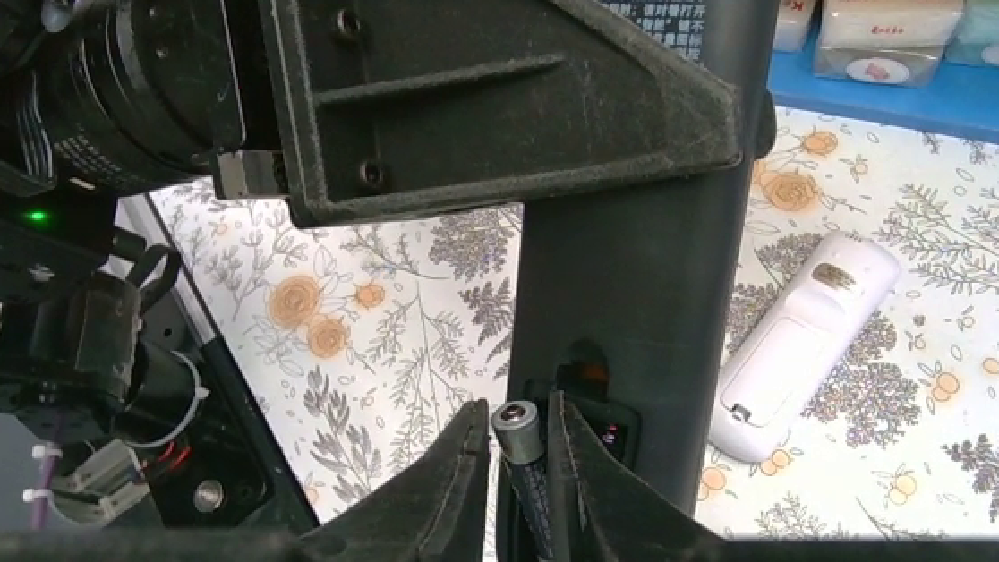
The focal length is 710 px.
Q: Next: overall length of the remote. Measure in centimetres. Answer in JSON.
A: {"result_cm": 14.0}
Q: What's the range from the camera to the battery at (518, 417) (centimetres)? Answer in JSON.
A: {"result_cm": 13.6}
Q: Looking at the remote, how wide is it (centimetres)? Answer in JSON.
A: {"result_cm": 4.3}
